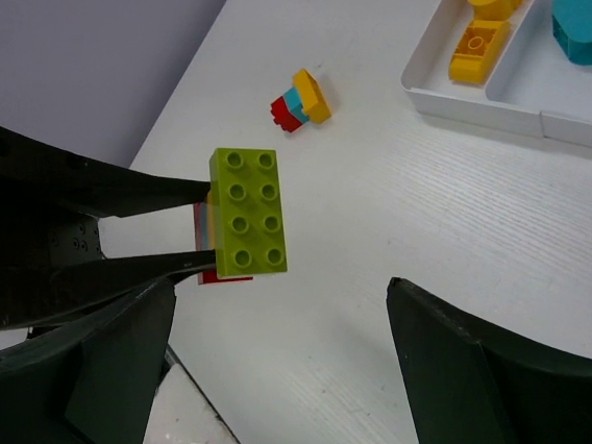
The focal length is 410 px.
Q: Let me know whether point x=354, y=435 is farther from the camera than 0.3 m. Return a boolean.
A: true
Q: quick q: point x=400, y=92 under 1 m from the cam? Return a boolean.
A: true
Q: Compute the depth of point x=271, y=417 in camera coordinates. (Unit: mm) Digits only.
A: 415
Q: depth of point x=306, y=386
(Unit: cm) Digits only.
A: 40.4
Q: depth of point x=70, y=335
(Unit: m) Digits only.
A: 0.089
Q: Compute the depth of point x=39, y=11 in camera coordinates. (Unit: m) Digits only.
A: 0.568
